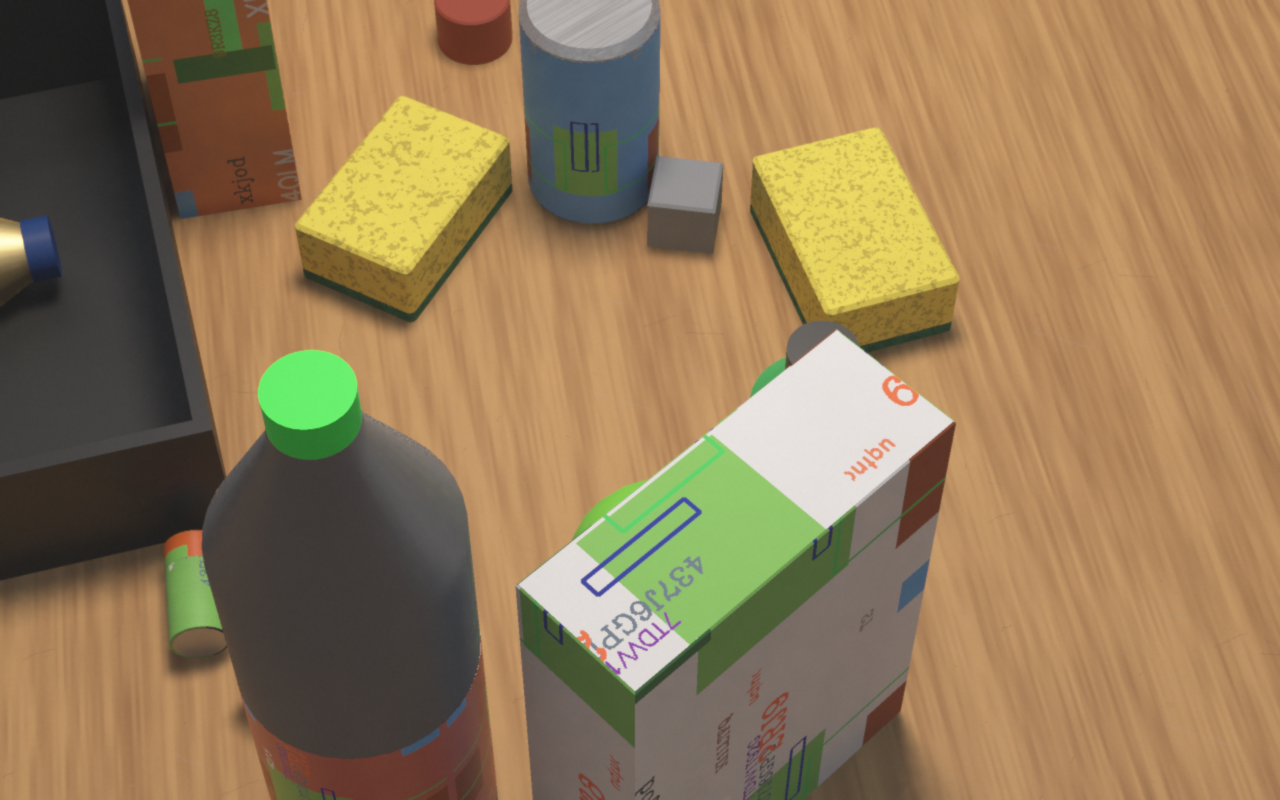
Q1. From the sponge located at (405, 208), how far is the battery located at (190, 599)? Tell me briefly.
A1. Roughly 22.5 cm in a straight line.

Q2. What's the distance to the sponge located at (405, 208) from the camera position? Tell me briefly.
A2. Close to 109.8 cm.

Q3. Checking: how far is the cylinder located at (473, 29) from my camera right now? Answer in a sentence.
A3. It's about 118.7 cm away.

